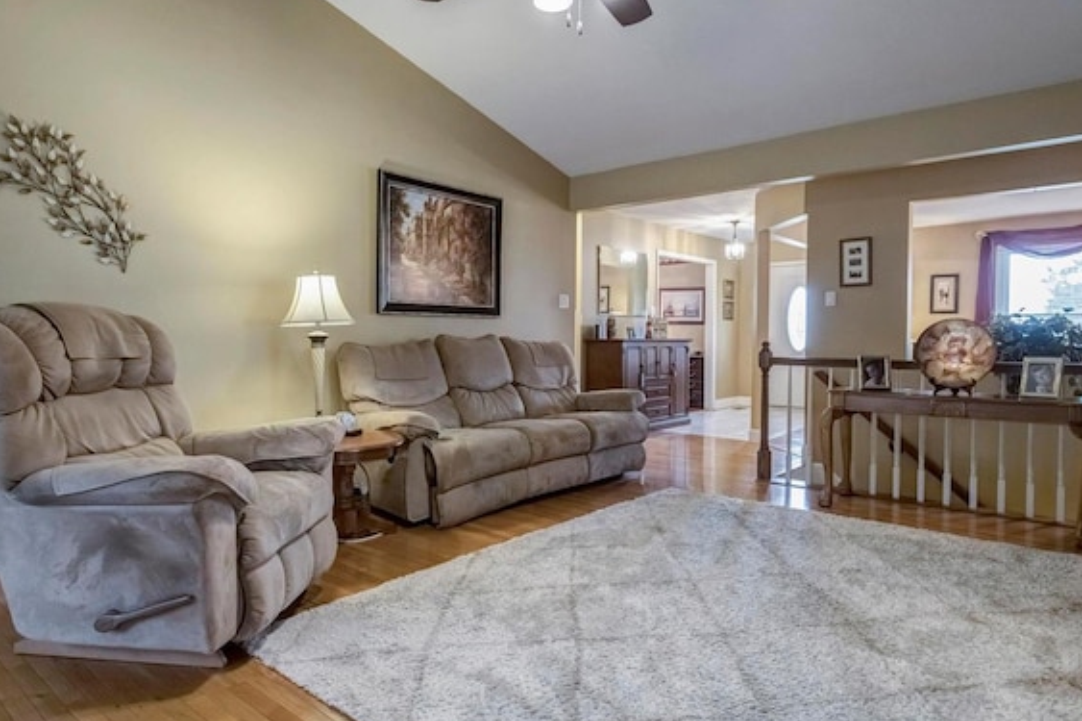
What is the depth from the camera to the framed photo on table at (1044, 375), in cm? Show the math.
Opposite edges: (1020, 377), (1062, 377)
Actual span parallel to the image plane ≈ 22.2 cm
Apparent span = 1062 - 1020 = 42 px
Focal length ≈ 660 px
Depth = focal length × actual span / apparent span = 660 × 22.2 / 42 = 348.9 cm
